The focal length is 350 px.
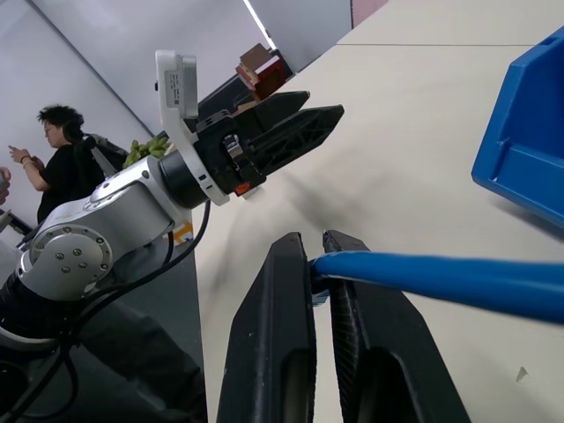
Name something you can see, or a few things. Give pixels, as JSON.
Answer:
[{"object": "person", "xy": [55, 168]}]

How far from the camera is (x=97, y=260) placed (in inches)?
9.72

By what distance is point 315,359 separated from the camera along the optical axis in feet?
0.20

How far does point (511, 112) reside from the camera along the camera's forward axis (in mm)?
167

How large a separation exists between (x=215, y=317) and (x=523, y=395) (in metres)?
0.21

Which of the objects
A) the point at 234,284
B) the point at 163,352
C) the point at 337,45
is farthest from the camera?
the point at 163,352

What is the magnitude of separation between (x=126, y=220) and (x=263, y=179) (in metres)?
0.10

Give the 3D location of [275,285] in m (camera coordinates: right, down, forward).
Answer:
(0.000, 0.014, 0.069)

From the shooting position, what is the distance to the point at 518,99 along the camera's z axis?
16.5 centimetres

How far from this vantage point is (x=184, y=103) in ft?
0.75

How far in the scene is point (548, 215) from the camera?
15.6 centimetres

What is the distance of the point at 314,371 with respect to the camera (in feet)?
0.20

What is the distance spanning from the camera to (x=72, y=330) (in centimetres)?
29.1

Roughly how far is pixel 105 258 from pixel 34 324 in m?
0.08

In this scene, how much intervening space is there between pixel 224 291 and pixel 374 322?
25.0 cm

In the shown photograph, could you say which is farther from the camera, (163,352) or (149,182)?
(163,352)

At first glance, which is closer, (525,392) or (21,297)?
(525,392)

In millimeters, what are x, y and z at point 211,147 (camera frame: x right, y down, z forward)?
(-45, -47, 241)
